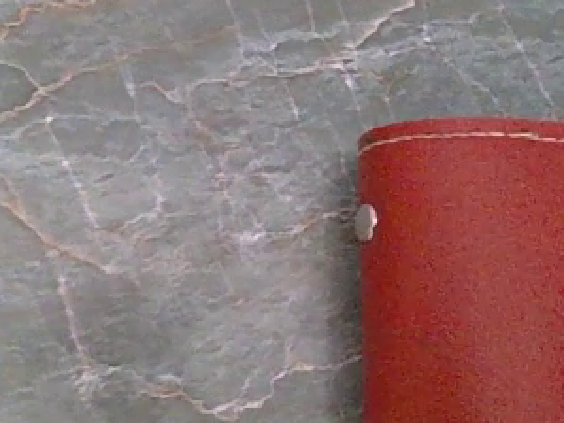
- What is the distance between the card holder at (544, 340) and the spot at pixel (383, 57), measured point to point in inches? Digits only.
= 2.4
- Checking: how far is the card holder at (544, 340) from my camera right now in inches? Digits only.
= 4.9
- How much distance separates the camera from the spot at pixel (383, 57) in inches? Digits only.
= 6.0
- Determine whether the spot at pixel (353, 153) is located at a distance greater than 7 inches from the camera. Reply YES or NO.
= NO
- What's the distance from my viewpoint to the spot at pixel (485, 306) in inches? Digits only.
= 4.9
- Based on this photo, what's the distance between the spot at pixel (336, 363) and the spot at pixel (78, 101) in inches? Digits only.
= 2.7
